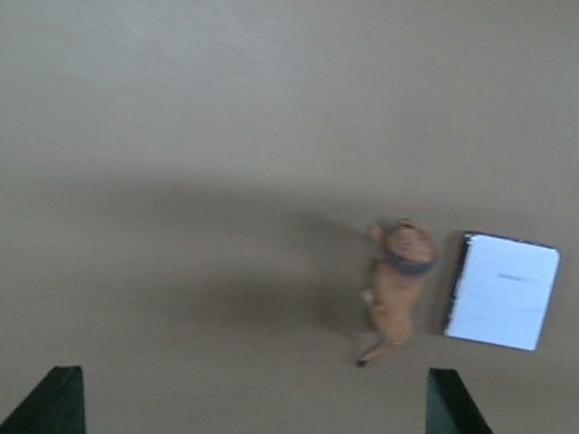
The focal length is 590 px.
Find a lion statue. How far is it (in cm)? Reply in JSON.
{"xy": [399, 290], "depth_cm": 41.1}
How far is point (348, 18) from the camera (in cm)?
43.1
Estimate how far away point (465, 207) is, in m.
0.46
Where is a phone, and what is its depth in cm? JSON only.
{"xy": [501, 292], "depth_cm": 46.0}
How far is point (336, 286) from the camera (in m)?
0.45
